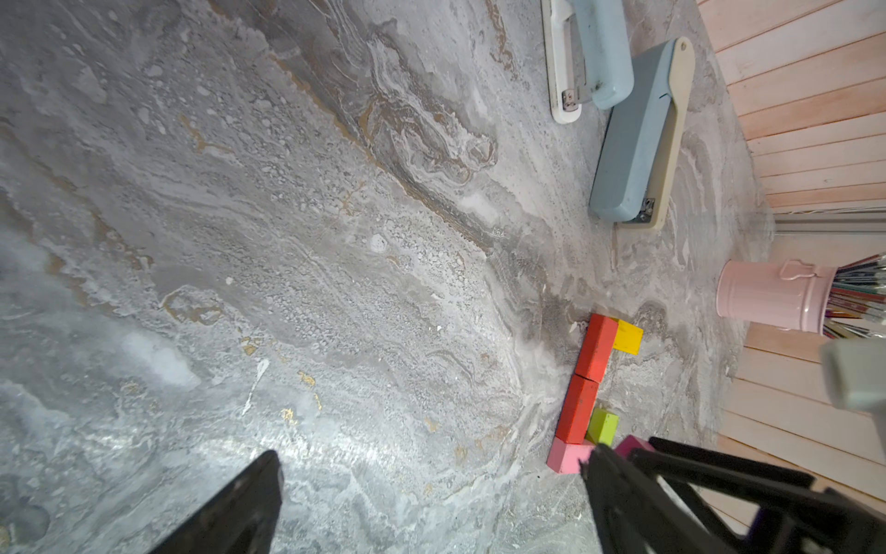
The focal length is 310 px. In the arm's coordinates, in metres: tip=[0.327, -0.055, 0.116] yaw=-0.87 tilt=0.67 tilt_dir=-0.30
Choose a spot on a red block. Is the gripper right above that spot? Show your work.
Red block: at (583, 387)
Going straight down, the gripper lands at: (339, 357)
Error right in the image ≈ 0.222 m
Error up in the image ≈ -0.068 m
Image right, in the arm's axes = (cos(yaw), sin(yaw)) = (cos(-0.87), sin(-0.87)) = (0.645, -0.764)
Image up, in the arm's axes = (-sin(yaw), cos(yaw)) = (0.764, 0.645)
Move = error right · image right + error up · image up = 0.222 · (0.645, -0.764) + (-0.068) · (0.764, 0.645) = (0.091, -0.213) m
New position = tip + move = (0.327, -0.055) + (0.091, -0.213) = (0.418, -0.268) m
Length of the move = √(0.091² + (-0.213)²) = 0.232 m
Lined up (within 0.02 m)? 0.232 ≥ 0.02, so no
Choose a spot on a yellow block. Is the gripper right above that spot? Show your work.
Yellow block: at (629, 335)
Going straight down, the gripper lands at: (339, 357)
Error right in the image ≈ 0.297 m
Error up in the image ≈ -0.032 m, after correcting for the viewing angle (in raw pixels, the point is above the landing spot)
Image right, in the arm's axes = (cos(yaw), sin(yaw)) = (cos(-0.87), sin(-0.87)) = (0.645, -0.764)
Image up, in the arm's axes = (-sin(yaw), cos(yaw)) = (0.764, 0.645)
Move = error right · image right + error up · image up = 0.297 · (0.645, -0.764) + (-0.032) · (0.764, 0.645) = (0.167, -0.248) m
New position = tip + move = (0.327, -0.055) + (0.167, -0.248) = (0.494, -0.303) m
Length of the move = √(0.167² + (-0.248)²) = 0.299 m
Lined up (within 0.02 m)? 0.299 ≥ 0.02, so no
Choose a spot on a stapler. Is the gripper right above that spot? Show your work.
Stapler: at (644, 133)
Going straight down, the gripper lands at: (339, 357)
Error right in the image ≈ 0.245 m
Error up in the image ≈ 0.144 m
Image right, in the arm's axes = (cos(yaw), sin(yaw)) = (cos(-0.87), sin(-0.87)) = (0.645, -0.764)
Image up, in the arm's axes = (-sin(yaw), cos(yaw)) = (0.764, 0.645)
Move = error right · image right + error up · image up = 0.245 · (0.645, -0.764) + 0.144 · (0.764, 0.645) = (0.268, -0.094) m
New position = tip + move = (0.327, -0.055) + (0.268, -0.094) = (0.595, -0.149) m
Length of the move = √(0.268² + (-0.094)²) = 0.284 m
Lined up (within 0.02 m)? 0.284 ≥ 0.02, so no
